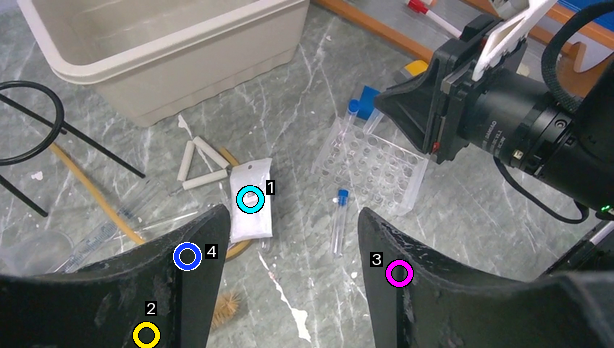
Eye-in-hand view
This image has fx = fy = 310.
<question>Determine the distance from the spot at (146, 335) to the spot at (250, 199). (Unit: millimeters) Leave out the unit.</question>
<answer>295</answer>
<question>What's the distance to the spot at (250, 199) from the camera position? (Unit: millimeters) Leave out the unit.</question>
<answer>366</answer>
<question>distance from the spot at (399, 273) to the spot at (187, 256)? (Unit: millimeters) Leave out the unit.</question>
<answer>63</answer>
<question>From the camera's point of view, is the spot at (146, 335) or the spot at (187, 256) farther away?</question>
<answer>spot at (187, 256)</answer>
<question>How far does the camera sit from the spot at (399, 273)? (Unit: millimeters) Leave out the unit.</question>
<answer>84</answer>
